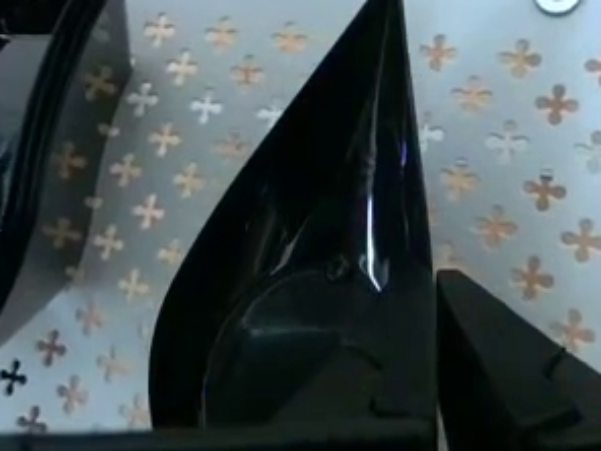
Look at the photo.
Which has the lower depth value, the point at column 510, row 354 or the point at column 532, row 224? the point at column 510, row 354
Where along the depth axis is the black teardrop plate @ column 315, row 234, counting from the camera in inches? approx. 4.7 inches
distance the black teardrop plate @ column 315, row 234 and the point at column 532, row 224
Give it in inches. approx. 1.5 inches
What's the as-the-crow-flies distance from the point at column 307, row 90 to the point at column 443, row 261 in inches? approx. 1.6 inches
